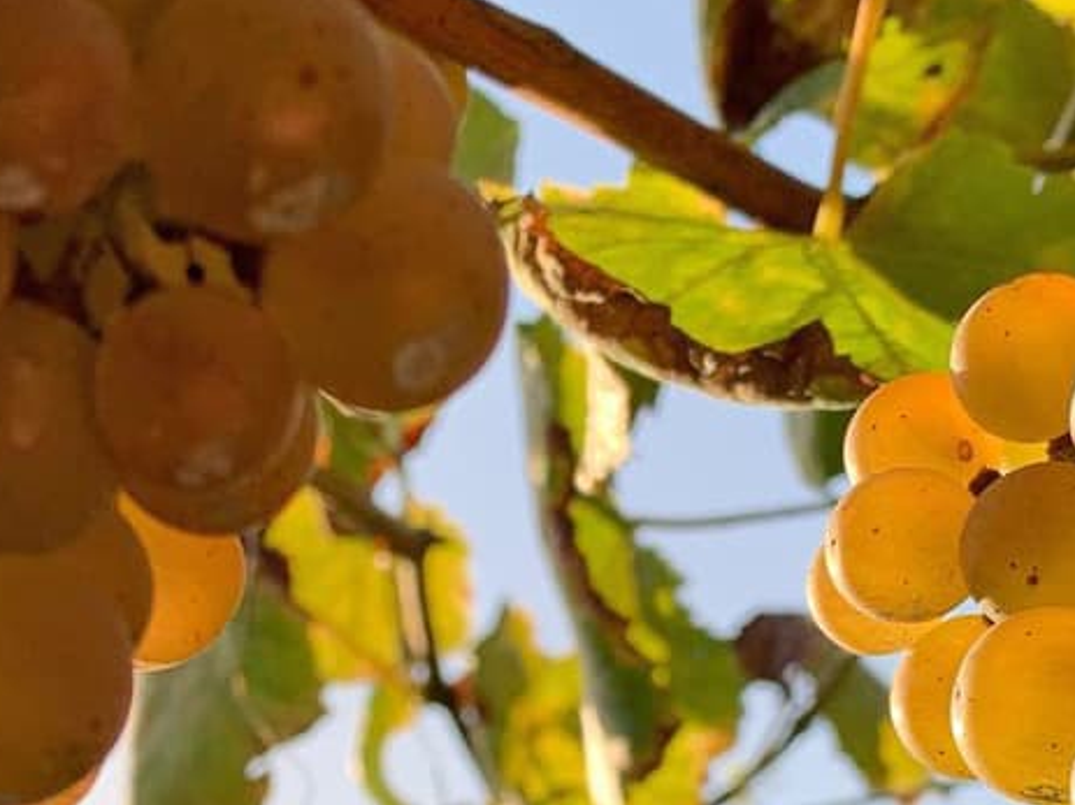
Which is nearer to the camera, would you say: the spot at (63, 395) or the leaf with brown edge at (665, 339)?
the spot at (63, 395)
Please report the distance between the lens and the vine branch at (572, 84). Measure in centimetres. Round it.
33 cm
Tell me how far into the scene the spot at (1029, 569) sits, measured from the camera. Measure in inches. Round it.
11 in
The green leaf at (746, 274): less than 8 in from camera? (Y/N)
N
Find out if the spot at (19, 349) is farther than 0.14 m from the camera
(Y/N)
Y
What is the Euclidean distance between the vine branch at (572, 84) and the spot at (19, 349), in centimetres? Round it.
12 cm
